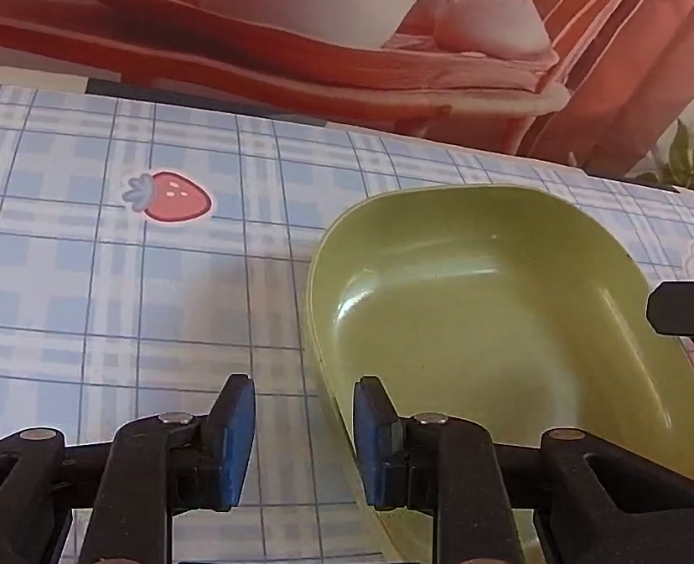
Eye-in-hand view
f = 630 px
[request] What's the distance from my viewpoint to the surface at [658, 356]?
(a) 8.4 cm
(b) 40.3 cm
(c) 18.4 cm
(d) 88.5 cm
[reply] (c)
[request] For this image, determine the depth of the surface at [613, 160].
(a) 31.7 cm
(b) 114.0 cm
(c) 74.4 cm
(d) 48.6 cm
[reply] (d)
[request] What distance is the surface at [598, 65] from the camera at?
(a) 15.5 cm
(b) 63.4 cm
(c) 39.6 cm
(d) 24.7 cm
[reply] (c)
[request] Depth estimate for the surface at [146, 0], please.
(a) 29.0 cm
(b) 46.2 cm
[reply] (a)
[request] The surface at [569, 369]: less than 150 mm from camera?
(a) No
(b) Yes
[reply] (a)
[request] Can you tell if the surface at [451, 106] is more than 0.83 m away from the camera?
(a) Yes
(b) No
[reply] (b)
